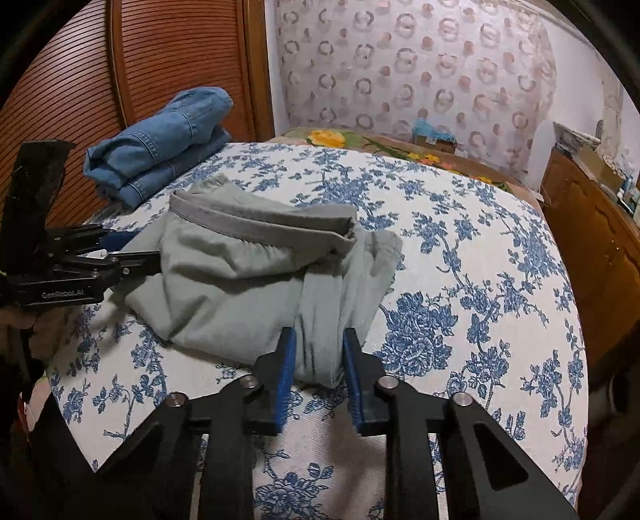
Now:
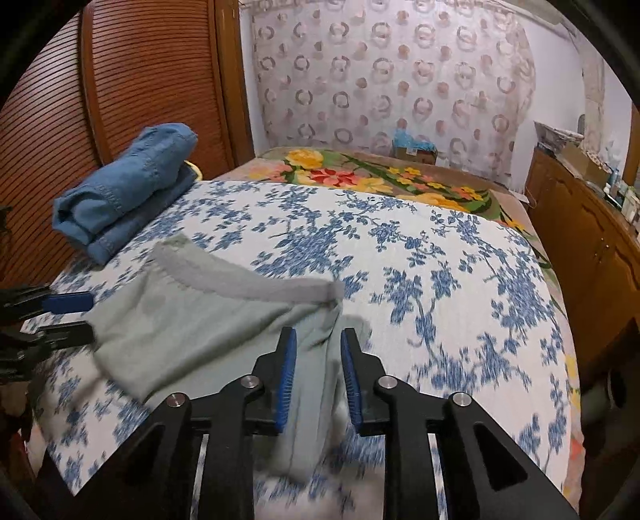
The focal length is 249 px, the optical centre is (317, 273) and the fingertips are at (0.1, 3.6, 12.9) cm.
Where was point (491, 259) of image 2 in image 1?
[507, 220]
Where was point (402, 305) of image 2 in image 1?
[430, 240]
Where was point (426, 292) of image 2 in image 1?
[450, 234]
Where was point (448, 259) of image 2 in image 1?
[468, 213]
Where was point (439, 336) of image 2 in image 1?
[463, 267]
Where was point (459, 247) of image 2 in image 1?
[478, 206]
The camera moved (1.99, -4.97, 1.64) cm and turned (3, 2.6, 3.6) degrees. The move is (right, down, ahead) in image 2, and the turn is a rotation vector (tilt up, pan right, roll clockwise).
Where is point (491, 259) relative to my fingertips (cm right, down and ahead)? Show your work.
Match in image 1: (507, 220)
Lens distortion: too large to triangulate
Depth: about 22.3 cm
Right of the camera: about 19.1 cm
Down from the camera: about -1.5 cm
From the fingertips = (right, down, depth) - fingertips = (19.1, -1.5, 22.3) - (0.1, 3.6, 12.9) = (19.0, -5.1, 9.4) cm
Would closing now pinch that exact spot? no
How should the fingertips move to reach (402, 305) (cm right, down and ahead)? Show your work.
Match in image 1: (430, 240)
Lens distortion: too large to triangulate
Depth: about 19.1 cm
Right of the camera: about 6.9 cm
Down from the camera: about 2.5 cm
From the fingertips = (right, down, depth) - fingertips = (6.9, 2.5, 19.1) - (0.1, 3.6, 12.9) = (6.8, -1.1, 6.2) cm
Would closing now pinch that exact spot? no
